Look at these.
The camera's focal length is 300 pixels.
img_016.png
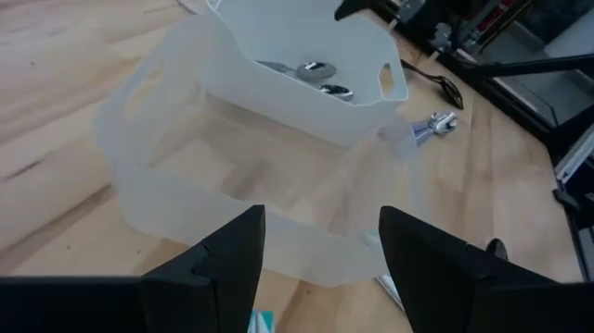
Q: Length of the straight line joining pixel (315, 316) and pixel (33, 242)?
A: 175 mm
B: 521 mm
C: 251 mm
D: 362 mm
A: A
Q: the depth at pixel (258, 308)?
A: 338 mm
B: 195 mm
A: B
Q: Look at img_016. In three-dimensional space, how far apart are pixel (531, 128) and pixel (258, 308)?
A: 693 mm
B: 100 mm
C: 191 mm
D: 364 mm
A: A
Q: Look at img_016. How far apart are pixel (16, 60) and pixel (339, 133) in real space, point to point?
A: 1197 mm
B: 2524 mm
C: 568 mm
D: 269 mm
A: D
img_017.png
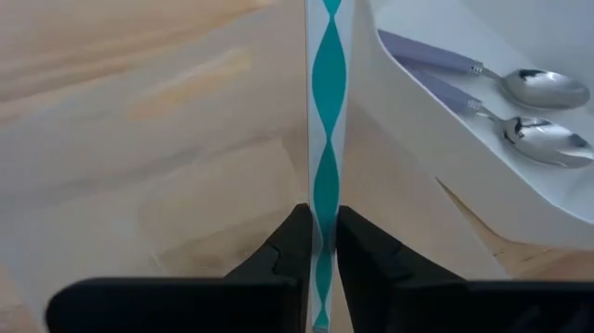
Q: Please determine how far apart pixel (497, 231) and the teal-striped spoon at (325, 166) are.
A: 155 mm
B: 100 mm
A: A
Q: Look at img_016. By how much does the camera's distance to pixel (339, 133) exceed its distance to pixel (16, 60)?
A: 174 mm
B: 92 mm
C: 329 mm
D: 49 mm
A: B
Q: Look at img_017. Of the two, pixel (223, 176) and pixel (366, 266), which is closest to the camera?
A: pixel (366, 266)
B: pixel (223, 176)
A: A
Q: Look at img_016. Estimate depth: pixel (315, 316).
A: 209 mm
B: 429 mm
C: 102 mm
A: A
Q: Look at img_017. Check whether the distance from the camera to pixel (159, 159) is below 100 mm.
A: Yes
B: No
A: B
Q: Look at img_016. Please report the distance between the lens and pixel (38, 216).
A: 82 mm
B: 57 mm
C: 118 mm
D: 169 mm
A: D
